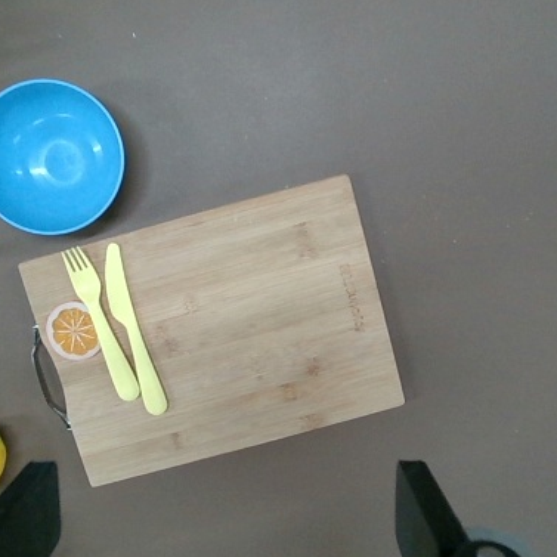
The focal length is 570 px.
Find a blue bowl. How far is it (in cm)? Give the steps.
Pixel: (49, 158)
Endpoints: (46, 79), (46, 235)
Size in pixels = 235 - 79 = 156 px
Real size ≈ 13.7 cm
Distance from the camera = focal length × real size / size in pixels = 570 × 13.7 / 156 = 50.1 cm
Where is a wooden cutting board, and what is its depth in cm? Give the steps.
Pixel: (232, 325)
Endpoints: (60, 375), (376, 288)
Size in pixels = √((376 - 60)² + (375 - 288)²) = 328 px
Real size ≈ 32.1 cm
Distance from the camera = focal length × real size / size in pixels = 570 × 32.1 / 328 = 55.8 cm
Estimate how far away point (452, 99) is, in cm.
55.4
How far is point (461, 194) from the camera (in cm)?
56.4
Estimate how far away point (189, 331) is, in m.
0.560
